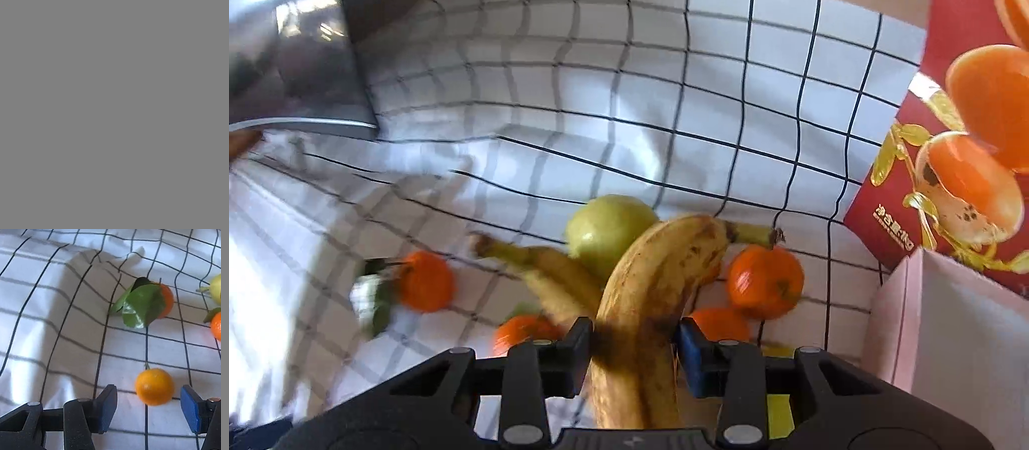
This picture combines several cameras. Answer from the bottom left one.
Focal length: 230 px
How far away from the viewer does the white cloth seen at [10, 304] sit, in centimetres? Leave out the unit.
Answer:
20.2
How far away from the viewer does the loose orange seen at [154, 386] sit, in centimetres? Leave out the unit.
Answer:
18.2
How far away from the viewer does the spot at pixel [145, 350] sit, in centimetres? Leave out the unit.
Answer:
24.0
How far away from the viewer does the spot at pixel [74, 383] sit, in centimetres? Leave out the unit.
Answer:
19.0
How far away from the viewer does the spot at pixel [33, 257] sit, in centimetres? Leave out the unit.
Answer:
23.8
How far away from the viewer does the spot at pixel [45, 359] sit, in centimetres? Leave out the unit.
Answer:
19.1
